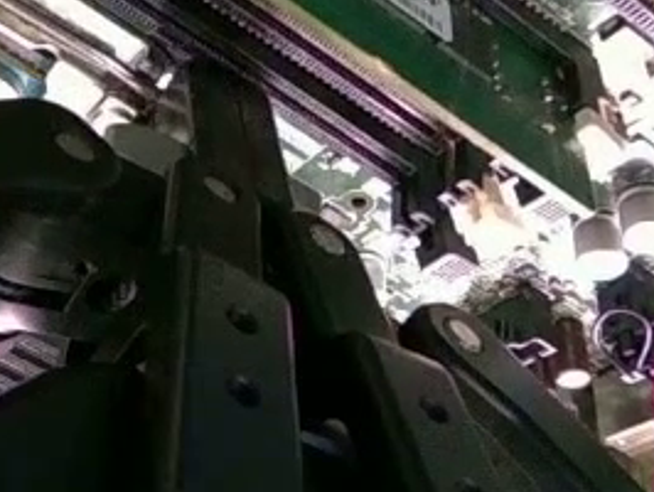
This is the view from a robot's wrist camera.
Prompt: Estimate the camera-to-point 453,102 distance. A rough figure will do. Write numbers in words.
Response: Five inches

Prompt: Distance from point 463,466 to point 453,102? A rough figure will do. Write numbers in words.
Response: Two inches

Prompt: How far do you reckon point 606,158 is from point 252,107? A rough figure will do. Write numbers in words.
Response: Two inches

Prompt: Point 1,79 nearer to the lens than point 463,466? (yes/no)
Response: No

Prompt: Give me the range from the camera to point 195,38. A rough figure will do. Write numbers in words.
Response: Six inches

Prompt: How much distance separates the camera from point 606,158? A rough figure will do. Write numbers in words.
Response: Six inches

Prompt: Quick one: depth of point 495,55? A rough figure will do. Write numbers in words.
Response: Five inches

